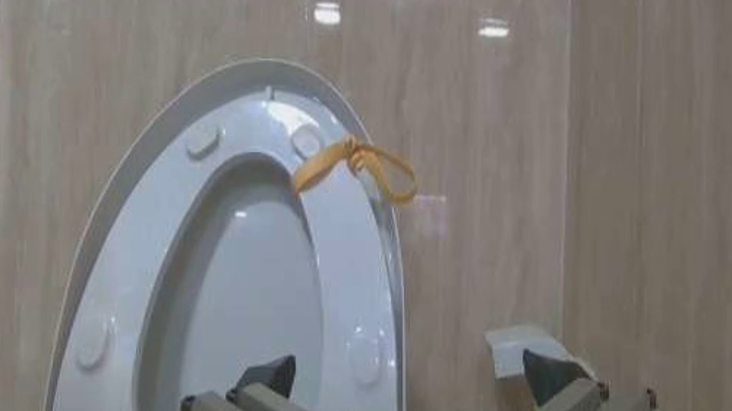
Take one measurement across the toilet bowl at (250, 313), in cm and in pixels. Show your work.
Real span ≈ 37.6 cm
Endpoints: (62, 313), (401, 313)
Apparent span = 401 - 62 = 339 px
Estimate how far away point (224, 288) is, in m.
0.578
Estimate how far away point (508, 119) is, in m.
0.690
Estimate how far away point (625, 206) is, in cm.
52.0
